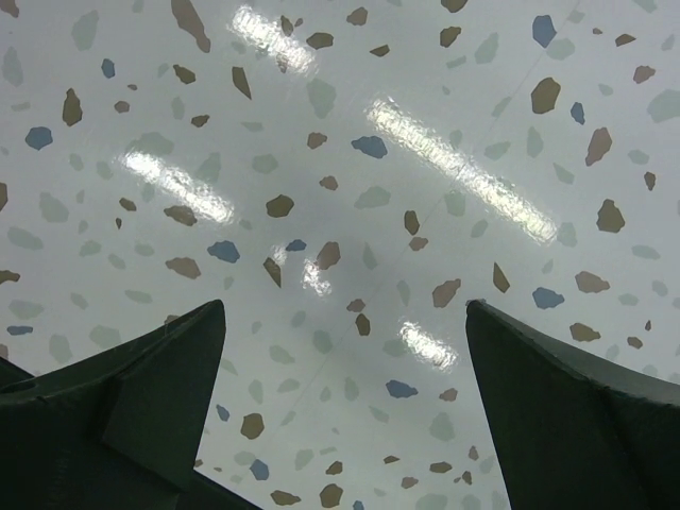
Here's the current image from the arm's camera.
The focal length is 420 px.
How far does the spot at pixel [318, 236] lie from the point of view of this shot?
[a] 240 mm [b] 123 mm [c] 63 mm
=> a
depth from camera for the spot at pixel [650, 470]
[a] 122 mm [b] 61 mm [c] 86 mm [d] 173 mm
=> b
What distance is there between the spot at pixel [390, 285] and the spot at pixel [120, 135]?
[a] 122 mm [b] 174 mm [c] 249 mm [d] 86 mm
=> b
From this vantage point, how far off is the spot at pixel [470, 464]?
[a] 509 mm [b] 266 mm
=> b
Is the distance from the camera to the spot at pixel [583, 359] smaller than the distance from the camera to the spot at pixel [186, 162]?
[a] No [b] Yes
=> b
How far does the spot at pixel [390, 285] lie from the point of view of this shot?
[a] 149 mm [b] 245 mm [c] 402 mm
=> b
